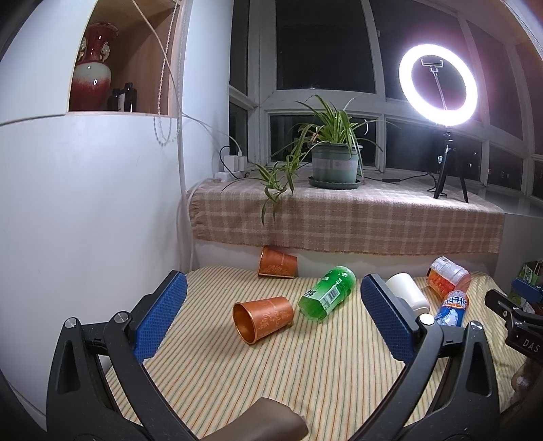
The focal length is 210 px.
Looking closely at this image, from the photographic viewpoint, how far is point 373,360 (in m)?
0.237

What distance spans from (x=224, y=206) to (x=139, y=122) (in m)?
0.280

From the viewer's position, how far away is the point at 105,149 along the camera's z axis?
0.875ft

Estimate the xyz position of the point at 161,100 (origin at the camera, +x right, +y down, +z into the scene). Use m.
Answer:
(-0.288, -0.298, 0.429)

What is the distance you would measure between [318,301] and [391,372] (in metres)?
0.178

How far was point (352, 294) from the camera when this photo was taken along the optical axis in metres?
0.402

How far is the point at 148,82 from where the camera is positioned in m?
0.417

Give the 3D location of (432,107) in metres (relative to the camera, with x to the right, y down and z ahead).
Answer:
(0.452, -0.303, 0.395)

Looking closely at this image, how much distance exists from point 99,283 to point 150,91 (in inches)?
19.24

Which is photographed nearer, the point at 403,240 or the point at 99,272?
the point at 99,272

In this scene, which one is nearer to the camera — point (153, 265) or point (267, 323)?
point (267, 323)

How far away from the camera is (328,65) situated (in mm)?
959

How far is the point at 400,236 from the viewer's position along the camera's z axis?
16.58 inches

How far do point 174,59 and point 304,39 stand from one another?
961 millimetres

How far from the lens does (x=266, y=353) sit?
0.274 metres

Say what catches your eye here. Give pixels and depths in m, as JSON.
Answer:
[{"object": "yellow striped cloth-covered bench", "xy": [305, 380], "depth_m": 0.222}, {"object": "green plastic bottle", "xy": [328, 293], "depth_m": 0.337}, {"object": "checked windowsill cloth", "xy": [339, 221], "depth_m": 0.446}]

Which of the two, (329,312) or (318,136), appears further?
(318,136)

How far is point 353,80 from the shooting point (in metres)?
0.951
